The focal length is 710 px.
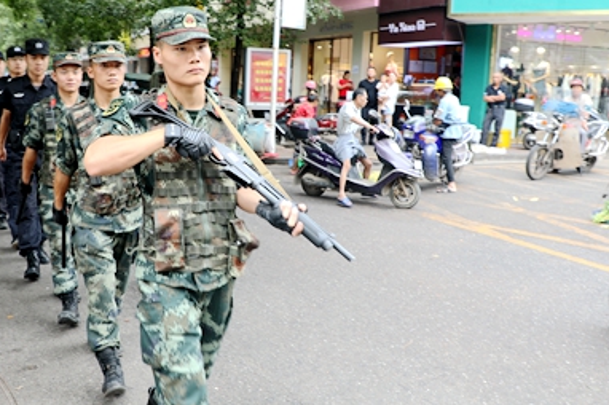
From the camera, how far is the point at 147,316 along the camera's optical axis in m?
2.55

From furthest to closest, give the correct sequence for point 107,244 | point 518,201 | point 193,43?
point 518,201 > point 107,244 > point 193,43

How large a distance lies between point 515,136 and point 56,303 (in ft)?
48.2

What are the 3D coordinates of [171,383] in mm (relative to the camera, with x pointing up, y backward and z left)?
(-636, -2476, 469)

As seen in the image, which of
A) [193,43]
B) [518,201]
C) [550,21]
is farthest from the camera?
[550,21]

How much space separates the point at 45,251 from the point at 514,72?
13973mm

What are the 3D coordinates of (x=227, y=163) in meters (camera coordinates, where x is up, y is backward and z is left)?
(0.14, -2.45, 0.27)

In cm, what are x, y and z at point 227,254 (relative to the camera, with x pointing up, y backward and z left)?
(-19, -262, 29)

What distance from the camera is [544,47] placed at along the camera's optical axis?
17.6 m

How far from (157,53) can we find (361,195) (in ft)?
25.9

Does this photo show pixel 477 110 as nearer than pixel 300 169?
No

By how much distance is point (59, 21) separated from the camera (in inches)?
955

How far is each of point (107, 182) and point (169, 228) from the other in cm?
144

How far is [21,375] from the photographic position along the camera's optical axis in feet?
12.8

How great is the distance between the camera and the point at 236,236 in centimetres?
262

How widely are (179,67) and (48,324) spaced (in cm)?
291

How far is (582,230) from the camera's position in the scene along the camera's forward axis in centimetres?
828

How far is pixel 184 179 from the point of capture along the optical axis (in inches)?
100

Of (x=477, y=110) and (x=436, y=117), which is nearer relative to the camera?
(x=436, y=117)

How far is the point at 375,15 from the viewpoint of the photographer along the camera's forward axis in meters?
21.2

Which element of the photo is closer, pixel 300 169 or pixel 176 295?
pixel 176 295

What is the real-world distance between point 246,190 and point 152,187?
1.14 ft

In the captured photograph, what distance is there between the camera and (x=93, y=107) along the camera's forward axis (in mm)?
4208
